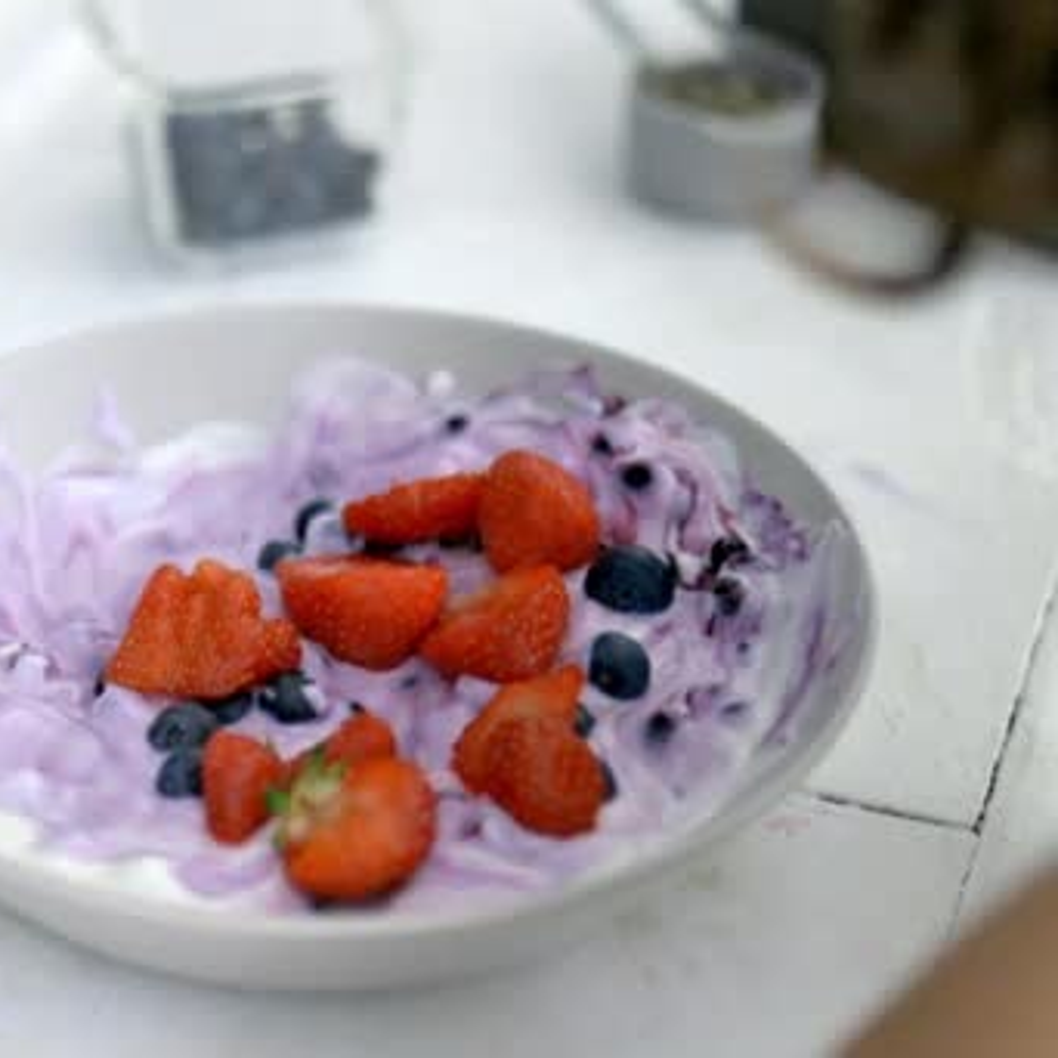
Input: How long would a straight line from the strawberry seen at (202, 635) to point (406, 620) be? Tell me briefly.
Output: Straight-line distance, the strawberry seen at (202, 635) to point (406, 620): 0.040 m.
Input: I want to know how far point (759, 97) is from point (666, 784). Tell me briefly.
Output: The distance of point (759, 97) from point (666, 784) is about 0.294 m.
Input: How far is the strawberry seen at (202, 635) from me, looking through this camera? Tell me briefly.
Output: Seen from the camera, the strawberry seen at (202, 635) lies at a depth of 0.631 m.
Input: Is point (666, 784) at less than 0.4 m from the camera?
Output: No.
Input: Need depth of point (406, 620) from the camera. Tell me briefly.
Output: In this image, the depth of point (406, 620) is roughly 0.630 m.
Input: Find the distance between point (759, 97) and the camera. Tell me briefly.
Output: Point (759, 97) is at a depth of 0.840 m.
